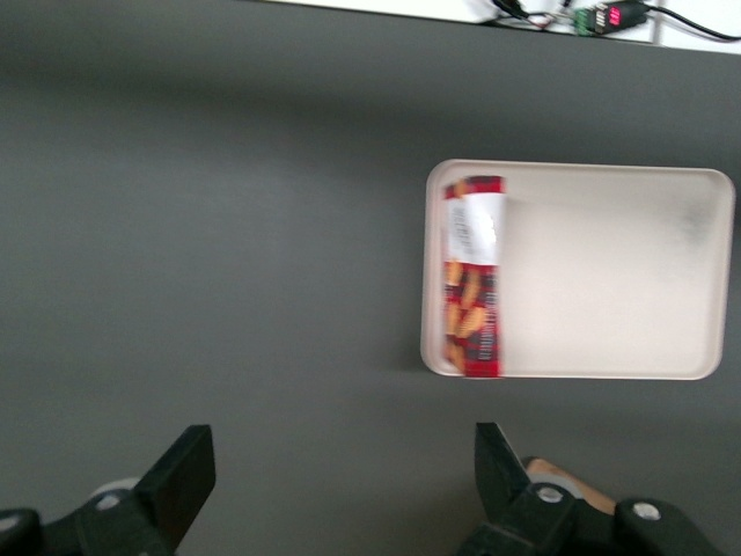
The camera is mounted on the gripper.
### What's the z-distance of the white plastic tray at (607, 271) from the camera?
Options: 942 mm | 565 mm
565 mm

